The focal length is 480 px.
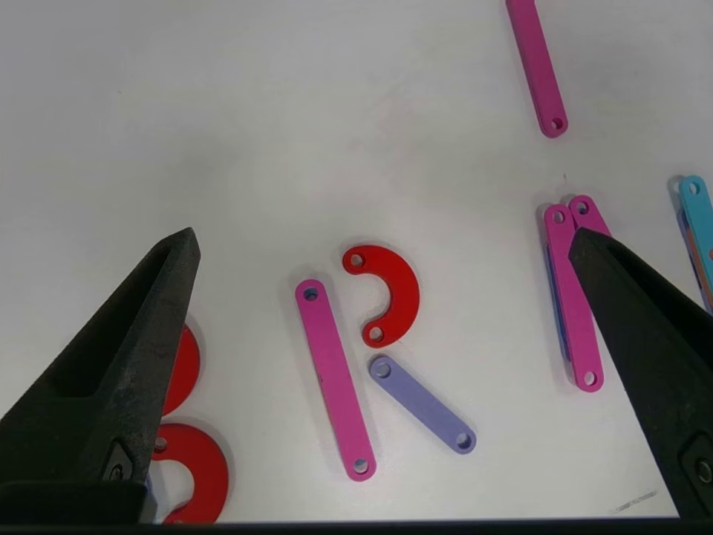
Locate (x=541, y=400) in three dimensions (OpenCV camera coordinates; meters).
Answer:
(0.128, 0.091, 0.331)

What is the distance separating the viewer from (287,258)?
1.043ft

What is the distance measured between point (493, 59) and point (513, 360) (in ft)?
0.718

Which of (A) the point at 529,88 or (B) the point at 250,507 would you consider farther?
(A) the point at 529,88

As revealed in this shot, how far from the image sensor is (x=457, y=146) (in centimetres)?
34.2

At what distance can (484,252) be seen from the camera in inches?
13.24

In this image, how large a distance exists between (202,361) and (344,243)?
120mm

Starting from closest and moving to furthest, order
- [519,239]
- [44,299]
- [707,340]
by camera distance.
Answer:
[707,340] → [44,299] → [519,239]

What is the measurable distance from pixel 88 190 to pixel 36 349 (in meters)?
0.105

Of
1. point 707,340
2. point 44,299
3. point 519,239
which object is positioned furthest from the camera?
point 519,239

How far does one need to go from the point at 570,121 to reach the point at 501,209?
0.088m

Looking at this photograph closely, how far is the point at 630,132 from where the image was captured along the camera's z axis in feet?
1.183

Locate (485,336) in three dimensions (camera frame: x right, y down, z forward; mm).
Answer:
(89, 47, 330)

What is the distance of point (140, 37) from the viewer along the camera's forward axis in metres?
0.322

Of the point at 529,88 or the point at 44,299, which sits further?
the point at 529,88

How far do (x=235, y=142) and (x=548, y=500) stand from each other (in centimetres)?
32.2

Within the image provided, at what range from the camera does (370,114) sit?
33.6cm

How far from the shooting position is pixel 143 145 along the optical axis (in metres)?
0.314

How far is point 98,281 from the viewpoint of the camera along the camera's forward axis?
302mm

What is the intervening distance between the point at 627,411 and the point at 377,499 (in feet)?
0.612

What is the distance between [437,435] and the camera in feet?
1.037

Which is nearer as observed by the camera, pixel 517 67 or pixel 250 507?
pixel 250 507

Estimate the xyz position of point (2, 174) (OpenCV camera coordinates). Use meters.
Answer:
(-0.228, -0.060, 0.302)
